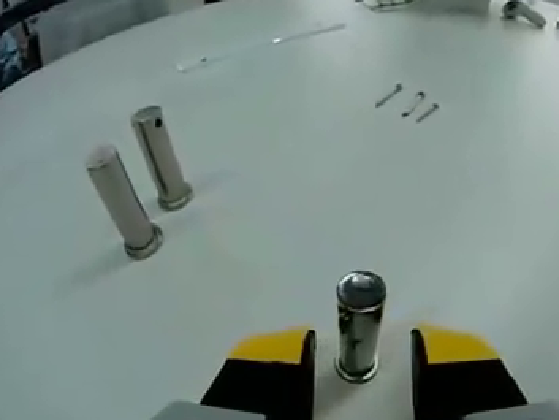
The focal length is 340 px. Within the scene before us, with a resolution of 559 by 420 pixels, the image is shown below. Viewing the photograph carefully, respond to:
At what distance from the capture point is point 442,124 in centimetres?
25.0

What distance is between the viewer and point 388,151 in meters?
0.231

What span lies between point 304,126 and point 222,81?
152mm

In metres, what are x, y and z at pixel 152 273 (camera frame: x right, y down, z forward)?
(-0.073, 0.036, 0.179)

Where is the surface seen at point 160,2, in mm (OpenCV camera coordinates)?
(-405, -613, 849)

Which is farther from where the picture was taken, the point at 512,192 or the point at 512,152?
the point at 512,152

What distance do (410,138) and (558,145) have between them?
14.0 centimetres

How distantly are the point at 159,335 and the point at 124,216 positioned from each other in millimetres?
65

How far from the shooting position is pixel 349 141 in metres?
0.246

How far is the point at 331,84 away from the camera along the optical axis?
12.80 inches

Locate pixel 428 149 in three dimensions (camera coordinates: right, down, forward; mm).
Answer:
(109, -44, 226)

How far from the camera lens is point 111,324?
15.7 centimetres

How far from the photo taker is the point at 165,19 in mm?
788

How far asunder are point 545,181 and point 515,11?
2.425ft

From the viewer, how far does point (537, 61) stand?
37.0 cm

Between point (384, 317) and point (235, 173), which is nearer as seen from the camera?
point (384, 317)

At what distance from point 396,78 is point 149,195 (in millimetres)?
273

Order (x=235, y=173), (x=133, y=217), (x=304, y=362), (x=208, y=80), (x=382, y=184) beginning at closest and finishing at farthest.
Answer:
(x=304, y=362)
(x=133, y=217)
(x=382, y=184)
(x=235, y=173)
(x=208, y=80)

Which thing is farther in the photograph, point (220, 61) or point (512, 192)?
point (220, 61)

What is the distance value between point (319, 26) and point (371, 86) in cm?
27.6

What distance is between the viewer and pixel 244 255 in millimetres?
180

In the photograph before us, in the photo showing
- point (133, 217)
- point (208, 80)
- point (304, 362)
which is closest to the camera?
point (304, 362)

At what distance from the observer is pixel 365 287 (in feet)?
0.282
